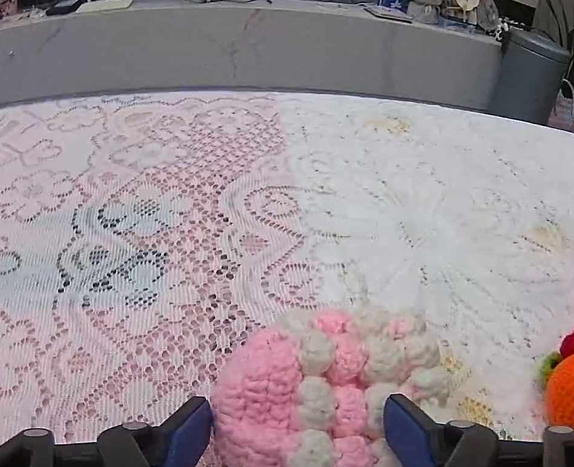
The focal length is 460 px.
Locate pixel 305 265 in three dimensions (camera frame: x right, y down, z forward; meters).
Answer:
(0.010, 0.017, 0.250)

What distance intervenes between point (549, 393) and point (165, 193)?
254 millimetres

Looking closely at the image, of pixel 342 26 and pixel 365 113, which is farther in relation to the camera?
pixel 342 26

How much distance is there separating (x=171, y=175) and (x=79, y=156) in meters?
0.085

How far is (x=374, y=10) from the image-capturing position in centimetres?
152.9

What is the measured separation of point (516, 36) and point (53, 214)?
5.342ft

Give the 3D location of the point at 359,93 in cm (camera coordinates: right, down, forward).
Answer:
(26.1, -52.3, 160.9)

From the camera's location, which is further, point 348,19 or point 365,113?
point 348,19

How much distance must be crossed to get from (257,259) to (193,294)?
1.73 inches

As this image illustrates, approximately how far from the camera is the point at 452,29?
150.3 centimetres

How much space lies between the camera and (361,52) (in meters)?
1.505

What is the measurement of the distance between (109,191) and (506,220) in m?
0.286

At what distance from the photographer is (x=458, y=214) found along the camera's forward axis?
1.016 ft

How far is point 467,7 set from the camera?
153.8cm

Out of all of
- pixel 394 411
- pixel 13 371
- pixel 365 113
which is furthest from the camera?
pixel 365 113

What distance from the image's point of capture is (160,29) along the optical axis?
1374mm

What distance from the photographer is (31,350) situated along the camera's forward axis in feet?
0.611

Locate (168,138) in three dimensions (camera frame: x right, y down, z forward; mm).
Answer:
(-95, -79, 355)

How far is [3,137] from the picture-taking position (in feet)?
1.165

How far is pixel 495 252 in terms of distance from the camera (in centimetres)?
28.0

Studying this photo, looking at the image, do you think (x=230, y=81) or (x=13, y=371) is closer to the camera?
(x=13, y=371)

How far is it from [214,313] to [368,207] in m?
0.136

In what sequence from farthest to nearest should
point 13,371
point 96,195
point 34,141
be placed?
point 34,141
point 96,195
point 13,371
